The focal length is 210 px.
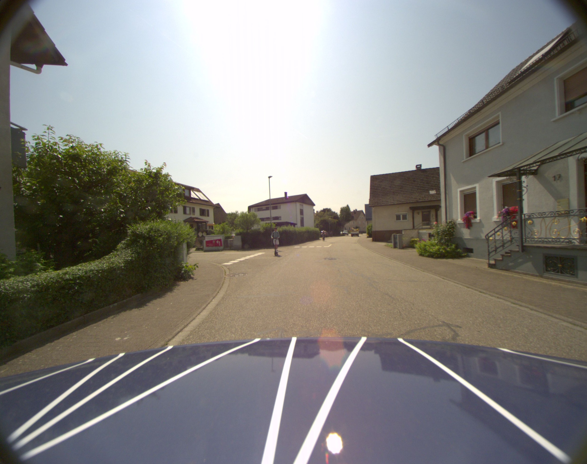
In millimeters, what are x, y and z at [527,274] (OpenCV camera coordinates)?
(6594, 1145, 5847)

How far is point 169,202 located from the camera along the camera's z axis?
8232 millimetres

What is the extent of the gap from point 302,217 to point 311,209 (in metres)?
5.43

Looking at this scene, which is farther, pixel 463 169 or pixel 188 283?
pixel 463 169

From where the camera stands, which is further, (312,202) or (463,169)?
(312,202)

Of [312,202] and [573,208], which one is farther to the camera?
[312,202]

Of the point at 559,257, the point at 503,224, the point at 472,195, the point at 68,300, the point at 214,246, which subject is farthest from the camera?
the point at 214,246

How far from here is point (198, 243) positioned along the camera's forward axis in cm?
3054

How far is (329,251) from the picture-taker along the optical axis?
16203mm

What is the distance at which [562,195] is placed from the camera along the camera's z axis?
5.81m

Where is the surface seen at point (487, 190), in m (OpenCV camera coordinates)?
(7.64, -1.74, 8.19)

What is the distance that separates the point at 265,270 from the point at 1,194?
7.56 metres

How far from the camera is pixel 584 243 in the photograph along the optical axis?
5.47m

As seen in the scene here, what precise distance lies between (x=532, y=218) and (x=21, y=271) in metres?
13.2

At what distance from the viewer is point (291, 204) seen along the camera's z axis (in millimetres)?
51729

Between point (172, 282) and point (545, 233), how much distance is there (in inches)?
458

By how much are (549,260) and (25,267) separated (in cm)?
1183

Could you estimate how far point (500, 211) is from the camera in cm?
775

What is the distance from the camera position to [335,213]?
66627 mm

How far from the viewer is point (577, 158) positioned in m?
4.44

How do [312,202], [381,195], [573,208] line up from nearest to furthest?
[573,208] → [381,195] → [312,202]

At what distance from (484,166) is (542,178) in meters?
2.21

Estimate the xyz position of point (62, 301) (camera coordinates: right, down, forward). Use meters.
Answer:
(-3.67, 1.06, 3.26)
